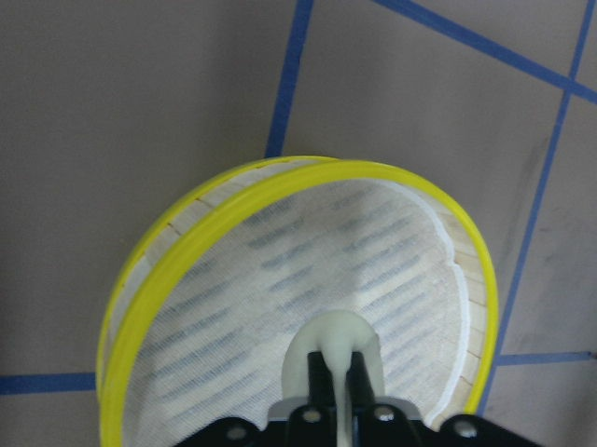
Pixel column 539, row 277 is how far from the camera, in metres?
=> About 0.379 m.
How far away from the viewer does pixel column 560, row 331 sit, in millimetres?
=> About 411 mm.
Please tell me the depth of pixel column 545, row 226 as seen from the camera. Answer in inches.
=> About 14.5 in.
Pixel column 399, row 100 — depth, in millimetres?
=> About 274 mm.
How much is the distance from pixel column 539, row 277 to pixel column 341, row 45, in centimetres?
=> About 27.2 cm.
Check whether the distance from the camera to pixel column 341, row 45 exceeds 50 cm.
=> No.
